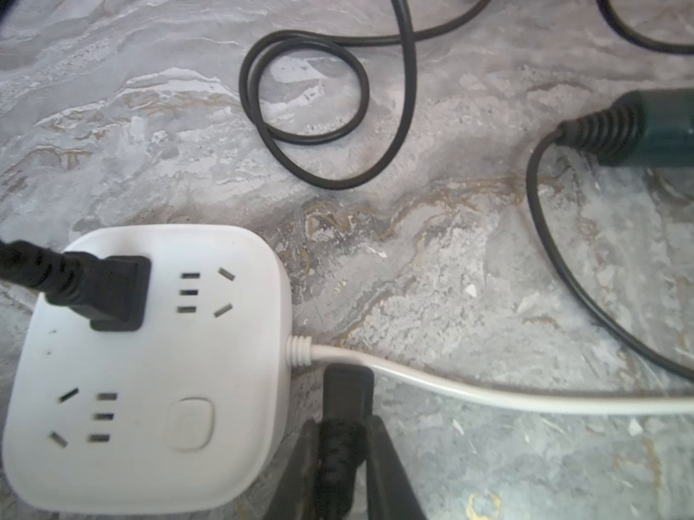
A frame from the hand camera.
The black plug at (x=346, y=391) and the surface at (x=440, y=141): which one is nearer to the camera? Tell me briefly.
That's the black plug at (x=346, y=391).

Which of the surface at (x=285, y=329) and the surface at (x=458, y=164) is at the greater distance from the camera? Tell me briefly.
The more distant is the surface at (x=458, y=164).

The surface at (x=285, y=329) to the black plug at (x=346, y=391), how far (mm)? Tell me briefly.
Looks like 32 millimetres.

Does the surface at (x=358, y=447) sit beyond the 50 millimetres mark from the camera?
yes

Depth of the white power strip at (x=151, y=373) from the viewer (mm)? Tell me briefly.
It's 102 millimetres away.

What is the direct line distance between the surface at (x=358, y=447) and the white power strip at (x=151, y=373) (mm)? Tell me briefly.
It's about 76 millimetres.

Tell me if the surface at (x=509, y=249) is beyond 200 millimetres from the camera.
no

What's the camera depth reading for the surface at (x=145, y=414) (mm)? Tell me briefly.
Around 98 millimetres.

